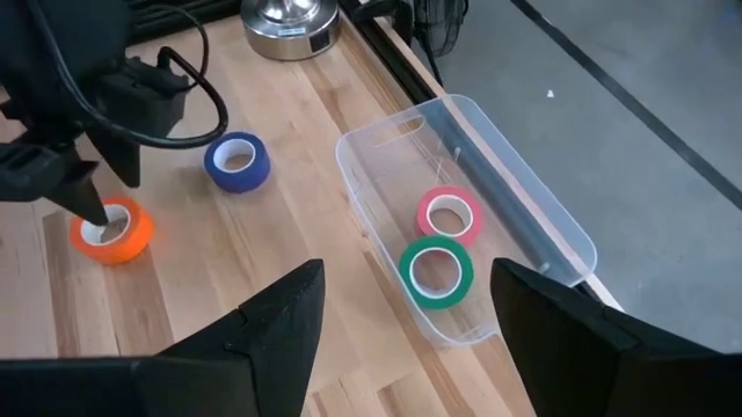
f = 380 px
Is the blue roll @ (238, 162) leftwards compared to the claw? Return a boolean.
true

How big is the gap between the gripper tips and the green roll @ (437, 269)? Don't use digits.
twenty-three centimetres

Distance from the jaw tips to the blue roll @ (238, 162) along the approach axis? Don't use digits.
thirty centimetres

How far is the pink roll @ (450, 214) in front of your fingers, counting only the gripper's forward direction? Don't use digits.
twenty-four centimetres

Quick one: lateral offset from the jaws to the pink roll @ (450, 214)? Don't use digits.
right six centimetres

